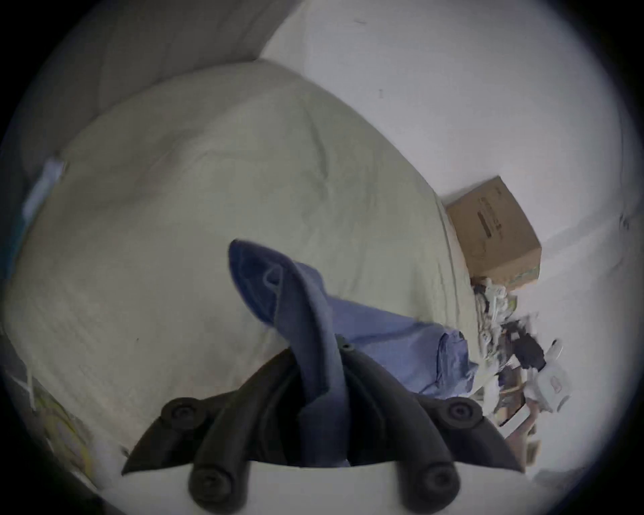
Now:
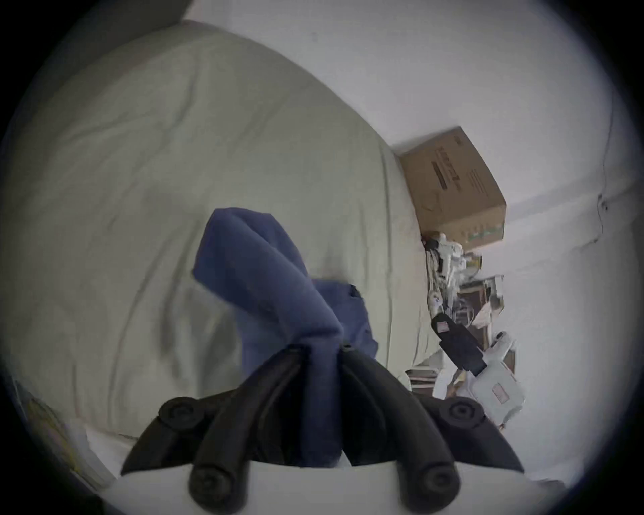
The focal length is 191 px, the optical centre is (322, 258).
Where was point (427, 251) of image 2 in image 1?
[476, 295]
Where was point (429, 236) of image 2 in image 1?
[477, 281]
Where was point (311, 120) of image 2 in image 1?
[394, 183]
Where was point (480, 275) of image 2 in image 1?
[515, 315]
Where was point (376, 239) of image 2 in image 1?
[446, 288]
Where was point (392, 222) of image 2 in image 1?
[453, 272]
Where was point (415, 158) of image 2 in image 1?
[461, 208]
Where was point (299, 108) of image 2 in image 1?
[384, 171]
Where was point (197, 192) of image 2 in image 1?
[353, 252]
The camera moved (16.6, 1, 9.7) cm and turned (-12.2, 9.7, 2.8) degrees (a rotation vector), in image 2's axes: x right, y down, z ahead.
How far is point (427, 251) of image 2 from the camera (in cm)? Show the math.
Match in image 1: (476, 295)
Lens distortion: too large to triangulate
Estimated depth ~ 87.4 cm
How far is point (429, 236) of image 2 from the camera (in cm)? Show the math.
Match in image 1: (477, 281)
Lens distortion: too large to triangulate
Estimated depth ~ 90.7 cm
